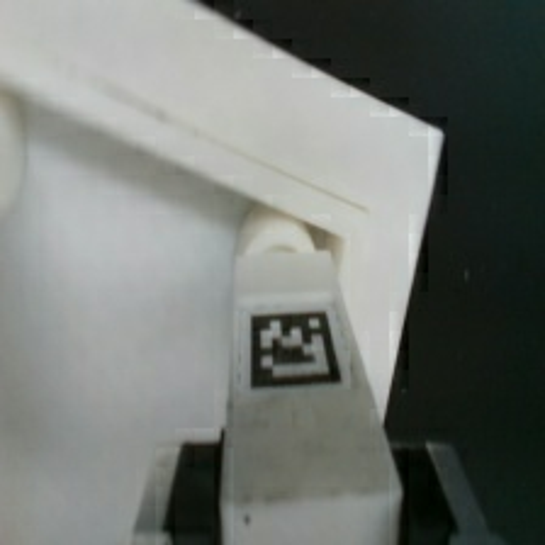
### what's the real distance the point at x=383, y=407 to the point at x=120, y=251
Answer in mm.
Roughly 111 mm

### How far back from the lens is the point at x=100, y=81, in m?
Roughly 0.121 m

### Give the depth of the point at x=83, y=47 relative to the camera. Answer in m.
Roughly 0.119 m

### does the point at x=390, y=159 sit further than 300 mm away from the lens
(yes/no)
No

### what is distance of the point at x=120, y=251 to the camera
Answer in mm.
Roughly 159 mm

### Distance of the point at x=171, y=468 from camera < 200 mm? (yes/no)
Yes

